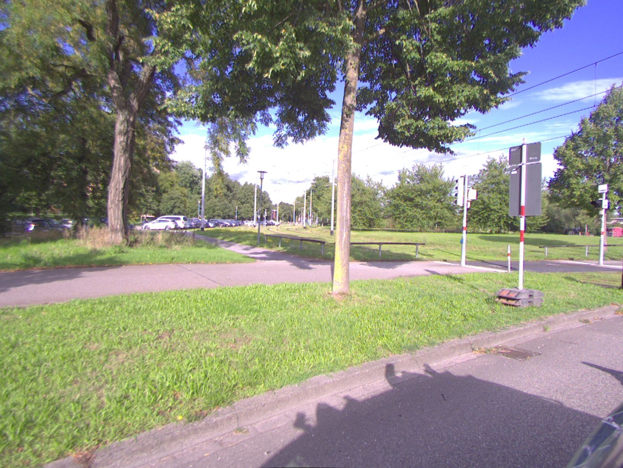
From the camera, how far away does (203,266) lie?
10.9m

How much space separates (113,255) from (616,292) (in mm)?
12464

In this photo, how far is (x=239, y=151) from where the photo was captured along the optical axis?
12.7 meters

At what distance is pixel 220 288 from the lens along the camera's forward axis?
24.4 ft

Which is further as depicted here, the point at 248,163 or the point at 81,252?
the point at 248,163

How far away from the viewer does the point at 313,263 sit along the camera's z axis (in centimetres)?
1317

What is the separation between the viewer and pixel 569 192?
77.4ft

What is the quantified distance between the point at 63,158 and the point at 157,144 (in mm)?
4330

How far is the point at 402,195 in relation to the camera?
2129 inches

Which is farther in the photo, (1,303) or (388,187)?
(388,187)

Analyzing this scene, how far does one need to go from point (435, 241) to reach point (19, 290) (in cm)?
2940

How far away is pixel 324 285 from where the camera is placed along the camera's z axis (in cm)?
860

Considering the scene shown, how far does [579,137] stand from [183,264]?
25.1m

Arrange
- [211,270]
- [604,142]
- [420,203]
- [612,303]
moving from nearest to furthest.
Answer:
1. [612,303]
2. [211,270]
3. [604,142]
4. [420,203]

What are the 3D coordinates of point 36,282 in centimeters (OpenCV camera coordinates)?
(-553, 94, 768)

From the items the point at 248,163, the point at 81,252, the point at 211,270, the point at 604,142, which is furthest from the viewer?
the point at 604,142

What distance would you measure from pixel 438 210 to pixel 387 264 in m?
41.6

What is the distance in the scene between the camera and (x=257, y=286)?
7694 millimetres

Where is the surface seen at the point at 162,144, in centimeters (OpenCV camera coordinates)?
(-773, -448, 1982)

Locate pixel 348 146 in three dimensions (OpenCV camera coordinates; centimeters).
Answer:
(66, -151, 698)

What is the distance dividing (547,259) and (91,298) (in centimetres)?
2028

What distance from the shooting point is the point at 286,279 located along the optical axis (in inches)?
378

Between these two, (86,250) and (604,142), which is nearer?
(86,250)
